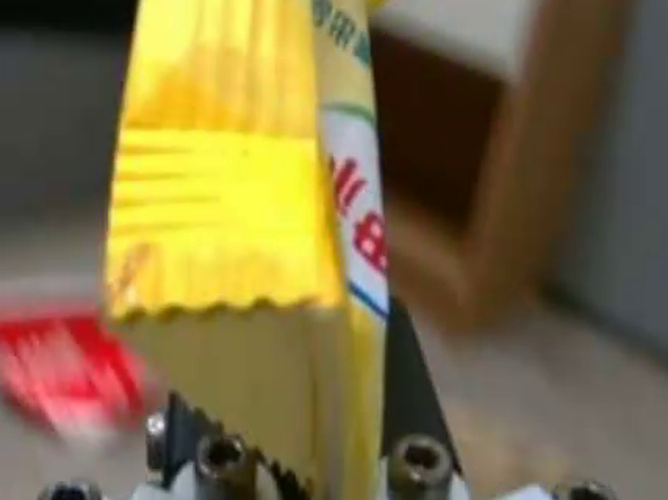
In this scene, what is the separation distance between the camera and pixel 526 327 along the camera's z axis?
1.099 m

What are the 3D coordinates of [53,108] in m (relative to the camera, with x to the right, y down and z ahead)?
(-0.349, -0.133, 0.914)

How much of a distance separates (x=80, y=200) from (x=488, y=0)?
0.550 metres

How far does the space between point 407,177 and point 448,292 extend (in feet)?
0.980

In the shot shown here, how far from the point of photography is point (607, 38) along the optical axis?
44.24 inches

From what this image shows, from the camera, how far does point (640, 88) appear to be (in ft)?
3.721

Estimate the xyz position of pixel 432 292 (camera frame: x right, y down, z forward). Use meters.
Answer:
(0.126, 0.044, 1.037)

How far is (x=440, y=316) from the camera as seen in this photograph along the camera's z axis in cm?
103.1

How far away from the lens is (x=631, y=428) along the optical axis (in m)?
0.941

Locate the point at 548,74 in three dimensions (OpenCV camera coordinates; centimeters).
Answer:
(25.6, -16.0, 98.4)

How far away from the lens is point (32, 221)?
3.014 ft

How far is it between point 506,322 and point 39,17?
69.0 cm

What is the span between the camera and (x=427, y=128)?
1269mm

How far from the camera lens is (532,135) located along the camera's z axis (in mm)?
1004

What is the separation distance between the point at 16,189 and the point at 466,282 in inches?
22.66

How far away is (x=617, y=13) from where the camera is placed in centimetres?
111.8
